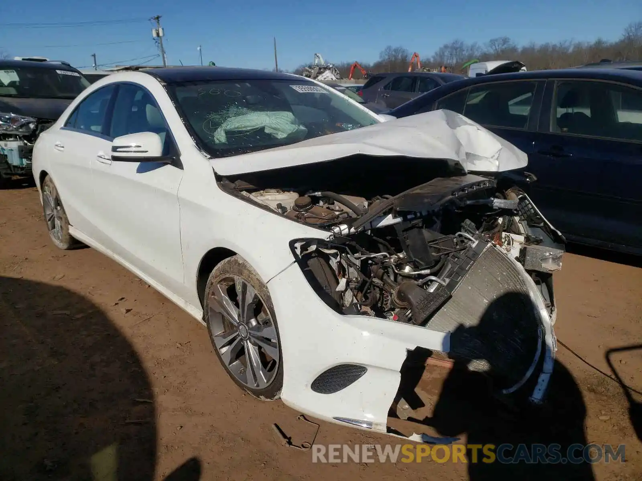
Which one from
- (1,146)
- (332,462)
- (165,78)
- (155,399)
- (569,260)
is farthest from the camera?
(1,146)

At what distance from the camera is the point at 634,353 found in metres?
3.03

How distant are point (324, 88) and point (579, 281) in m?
2.72

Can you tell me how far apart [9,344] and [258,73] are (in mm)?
2659

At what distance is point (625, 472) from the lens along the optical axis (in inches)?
84.7

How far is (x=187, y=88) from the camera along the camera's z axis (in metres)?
3.19

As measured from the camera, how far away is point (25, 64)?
795 cm

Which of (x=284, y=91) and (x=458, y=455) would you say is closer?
(x=458, y=455)

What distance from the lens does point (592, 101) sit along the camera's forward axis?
412cm

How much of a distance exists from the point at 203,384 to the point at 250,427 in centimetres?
50

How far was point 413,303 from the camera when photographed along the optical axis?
2.20 m

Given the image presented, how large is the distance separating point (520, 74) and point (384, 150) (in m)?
2.94

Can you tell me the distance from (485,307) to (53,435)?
2299 mm

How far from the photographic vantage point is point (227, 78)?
11.3 feet

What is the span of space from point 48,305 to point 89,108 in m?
1.70

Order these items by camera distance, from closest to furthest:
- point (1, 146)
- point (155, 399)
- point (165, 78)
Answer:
point (155, 399) < point (165, 78) < point (1, 146)

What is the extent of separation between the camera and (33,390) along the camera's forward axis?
8.97ft

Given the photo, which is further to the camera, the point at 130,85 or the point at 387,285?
the point at 130,85

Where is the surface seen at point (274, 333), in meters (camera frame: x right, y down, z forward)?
(-0.23, 0.46, 2.33)

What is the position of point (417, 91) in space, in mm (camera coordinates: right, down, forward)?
(2377, -3677, 11633)

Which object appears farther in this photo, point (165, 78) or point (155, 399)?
point (165, 78)

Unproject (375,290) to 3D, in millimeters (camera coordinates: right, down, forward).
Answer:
(280, 255, 2400)

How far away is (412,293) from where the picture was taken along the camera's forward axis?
2238mm
